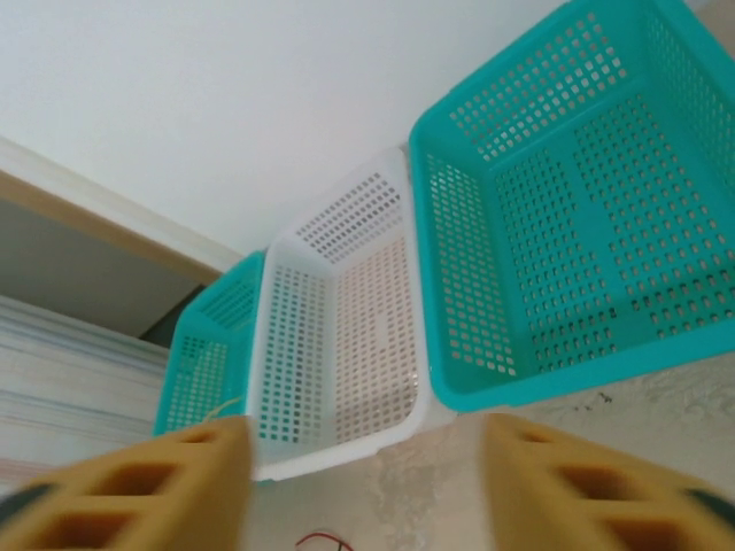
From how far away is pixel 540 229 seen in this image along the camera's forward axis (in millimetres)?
466

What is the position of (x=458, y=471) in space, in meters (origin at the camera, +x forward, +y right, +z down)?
(0.427, 0.089, 0.188)

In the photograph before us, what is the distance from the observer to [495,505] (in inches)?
3.27

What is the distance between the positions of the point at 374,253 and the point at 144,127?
36.2 cm

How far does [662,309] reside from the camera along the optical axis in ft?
1.164

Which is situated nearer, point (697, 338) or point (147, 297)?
point (697, 338)

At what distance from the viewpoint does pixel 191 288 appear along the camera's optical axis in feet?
9.986

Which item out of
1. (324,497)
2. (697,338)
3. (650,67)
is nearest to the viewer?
(697,338)

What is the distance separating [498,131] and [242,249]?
516 mm

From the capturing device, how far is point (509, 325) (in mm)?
438

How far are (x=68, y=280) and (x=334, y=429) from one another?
294.5cm

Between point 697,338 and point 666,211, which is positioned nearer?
point 697,338

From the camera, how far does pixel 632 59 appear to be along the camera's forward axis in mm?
440

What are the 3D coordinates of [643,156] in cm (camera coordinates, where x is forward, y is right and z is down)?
(41.9, 26.1, -10.8)

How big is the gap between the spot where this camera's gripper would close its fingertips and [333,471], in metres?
0.493

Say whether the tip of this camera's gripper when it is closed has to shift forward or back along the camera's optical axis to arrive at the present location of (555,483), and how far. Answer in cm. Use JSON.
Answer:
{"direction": "back", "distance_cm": 2.8}

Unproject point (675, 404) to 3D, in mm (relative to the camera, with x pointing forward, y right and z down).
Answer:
(327, 227, 96)

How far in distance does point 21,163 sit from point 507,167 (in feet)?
2.233

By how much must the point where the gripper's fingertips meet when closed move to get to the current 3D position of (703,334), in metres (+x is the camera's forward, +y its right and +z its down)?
(0.149, 0.183, 0.000)

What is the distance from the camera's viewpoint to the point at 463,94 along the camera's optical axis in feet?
1.622

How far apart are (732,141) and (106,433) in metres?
0.975

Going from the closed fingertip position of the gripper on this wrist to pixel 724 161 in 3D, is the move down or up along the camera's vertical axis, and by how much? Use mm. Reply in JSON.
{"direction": "up", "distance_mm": 118}

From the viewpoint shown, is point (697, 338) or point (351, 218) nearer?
point (697, 338)

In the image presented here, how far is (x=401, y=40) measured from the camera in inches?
21.36

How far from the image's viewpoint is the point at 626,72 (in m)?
0.451

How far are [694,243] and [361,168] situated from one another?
14.27 inches

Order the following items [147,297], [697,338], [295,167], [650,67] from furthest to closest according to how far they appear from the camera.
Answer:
[147,297], [295,167], [650,67], [697,338]
